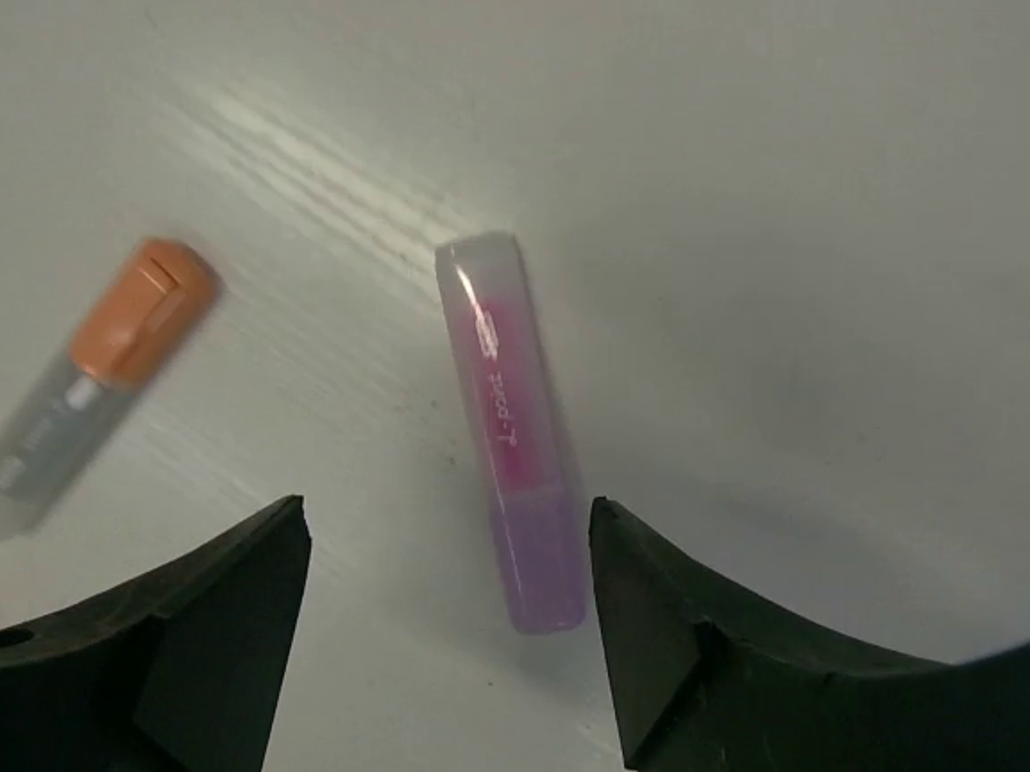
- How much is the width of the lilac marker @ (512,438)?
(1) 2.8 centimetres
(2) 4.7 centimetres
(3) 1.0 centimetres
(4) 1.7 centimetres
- 1
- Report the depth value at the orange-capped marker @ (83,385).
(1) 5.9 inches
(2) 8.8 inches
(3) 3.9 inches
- 2
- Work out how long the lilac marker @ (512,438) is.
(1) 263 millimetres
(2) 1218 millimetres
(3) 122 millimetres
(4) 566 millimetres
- 3
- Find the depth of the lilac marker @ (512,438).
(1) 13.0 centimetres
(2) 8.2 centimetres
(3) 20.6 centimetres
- 3
